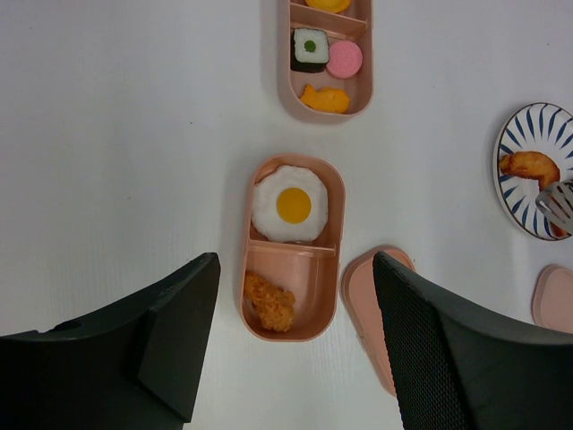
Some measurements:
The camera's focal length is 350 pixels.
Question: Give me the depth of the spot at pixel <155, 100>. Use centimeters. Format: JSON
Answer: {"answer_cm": 36.1}

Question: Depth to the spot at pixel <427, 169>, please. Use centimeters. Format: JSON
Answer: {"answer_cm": 45.8}

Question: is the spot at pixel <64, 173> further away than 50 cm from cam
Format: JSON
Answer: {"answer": false}

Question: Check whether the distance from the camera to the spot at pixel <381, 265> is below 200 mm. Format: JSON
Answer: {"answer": true}

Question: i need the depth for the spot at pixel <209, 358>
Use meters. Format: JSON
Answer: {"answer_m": 0.366}

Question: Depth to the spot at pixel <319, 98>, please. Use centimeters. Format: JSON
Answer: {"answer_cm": 39.4}

